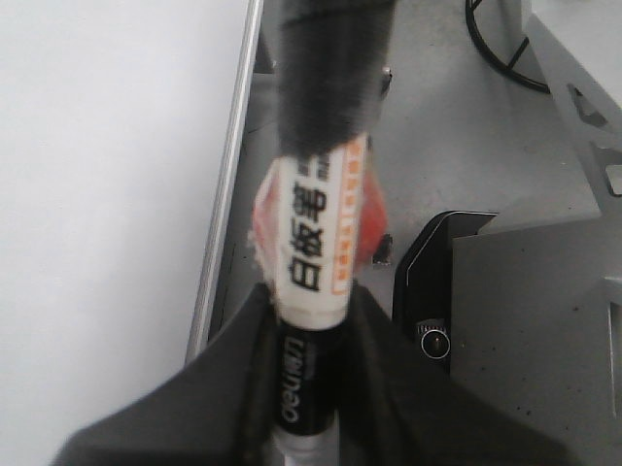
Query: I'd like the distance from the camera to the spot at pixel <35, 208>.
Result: around 30 cm
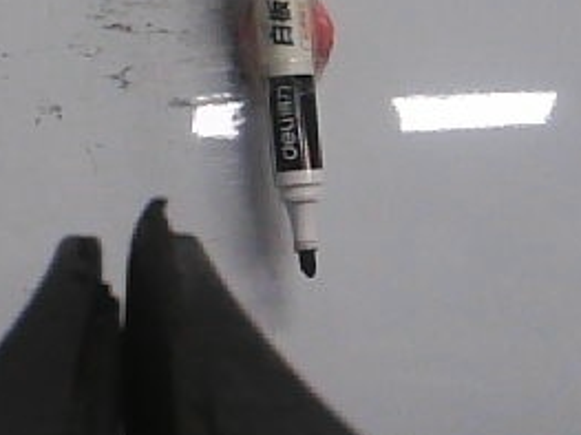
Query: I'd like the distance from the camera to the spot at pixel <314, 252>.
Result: around 33 cm
